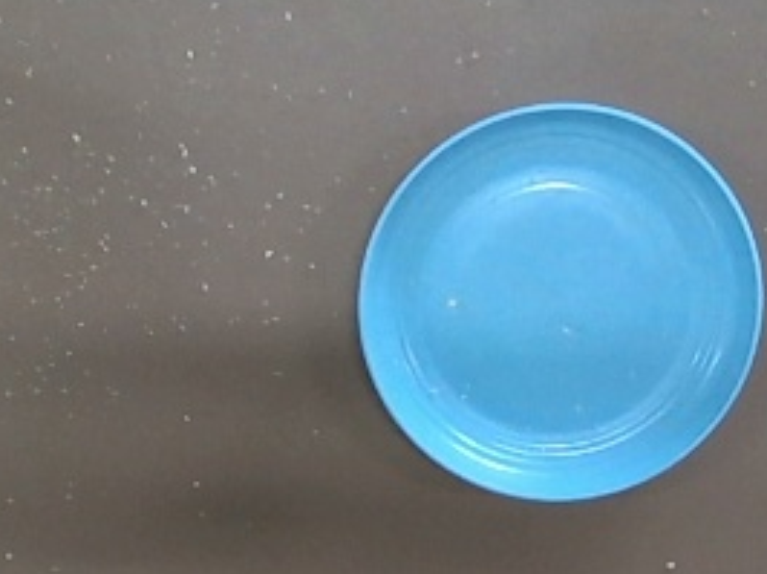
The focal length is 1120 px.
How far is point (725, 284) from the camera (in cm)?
55.5
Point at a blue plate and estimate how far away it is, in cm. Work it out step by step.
Location: (557, 298)
Edge pixels: (358, 302), (765, 302)
Size in the image = 765 - 358 = 407 px
Actual size ≈ 20.0 cm
Depth = focal length * actual size / size in the image = 1120 * 20.0 / 407 = 55.0 cm
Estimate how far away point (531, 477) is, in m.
0.571
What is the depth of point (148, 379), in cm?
57.7
